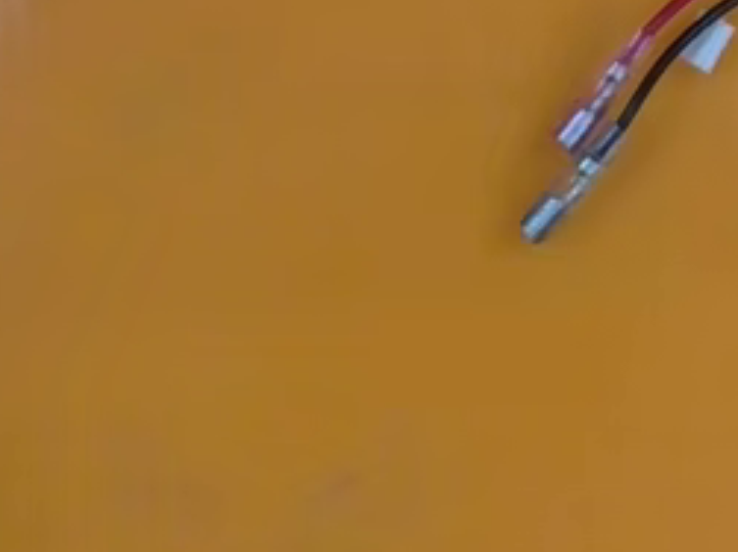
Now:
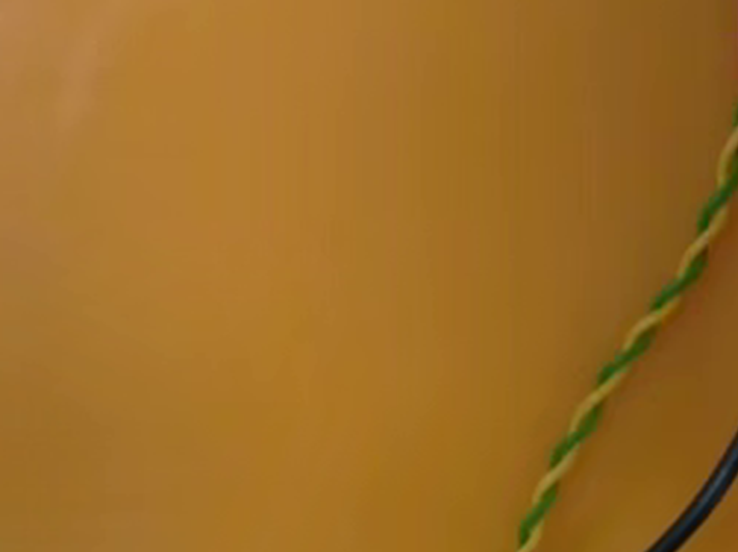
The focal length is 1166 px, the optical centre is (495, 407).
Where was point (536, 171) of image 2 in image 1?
out of view
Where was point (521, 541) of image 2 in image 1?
out of view
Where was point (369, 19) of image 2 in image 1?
out of view
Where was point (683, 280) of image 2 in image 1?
out of view
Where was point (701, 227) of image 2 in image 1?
out of view
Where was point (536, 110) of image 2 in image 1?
out of view
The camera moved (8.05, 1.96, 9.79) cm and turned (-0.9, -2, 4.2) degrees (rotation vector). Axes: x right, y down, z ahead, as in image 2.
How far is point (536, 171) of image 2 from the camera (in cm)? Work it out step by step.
Same point in image 1: out of view, so can't triangulate
Depth ≈ 10.8 cm
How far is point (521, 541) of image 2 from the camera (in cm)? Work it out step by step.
Same point in image 1: out of view, so can't triangulate
Depth ≈ 11.8 cm
